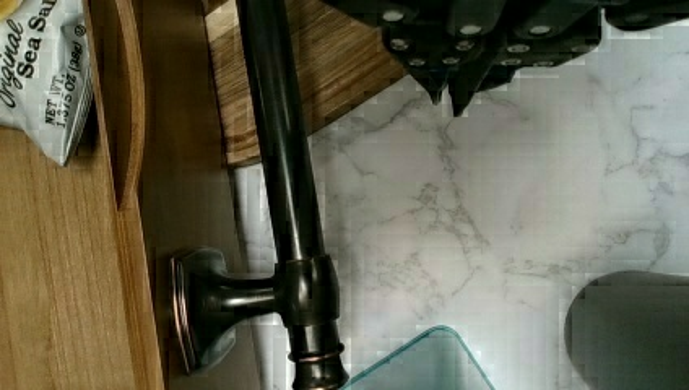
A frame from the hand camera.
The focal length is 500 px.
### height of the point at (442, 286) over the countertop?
0 mm

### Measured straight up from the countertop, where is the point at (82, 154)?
34 mm

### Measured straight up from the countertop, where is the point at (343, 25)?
15 mm

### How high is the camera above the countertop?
293 mm

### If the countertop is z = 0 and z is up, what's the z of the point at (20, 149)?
33 mm

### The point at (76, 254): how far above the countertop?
34 mm

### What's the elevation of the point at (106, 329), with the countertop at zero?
33 mm

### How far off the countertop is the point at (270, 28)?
81 mm

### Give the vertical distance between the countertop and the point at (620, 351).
77 mm

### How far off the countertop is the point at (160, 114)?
86 mm

